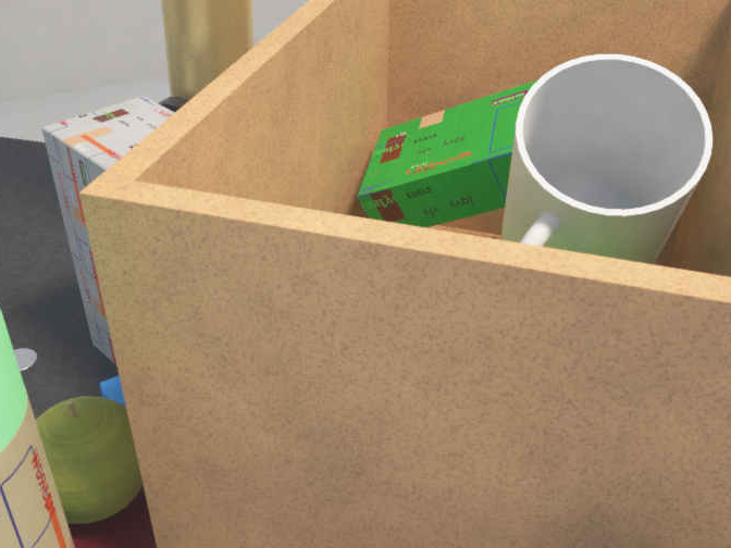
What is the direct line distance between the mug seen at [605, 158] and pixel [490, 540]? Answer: About 24.0 cm.
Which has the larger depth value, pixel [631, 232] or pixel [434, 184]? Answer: My answer is pixel [434, 184].
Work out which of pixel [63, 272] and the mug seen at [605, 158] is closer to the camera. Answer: It looks like the mug seen at [605, 158] is nearer.
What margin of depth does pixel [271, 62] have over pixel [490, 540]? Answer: Around 7.4 cm deeper.
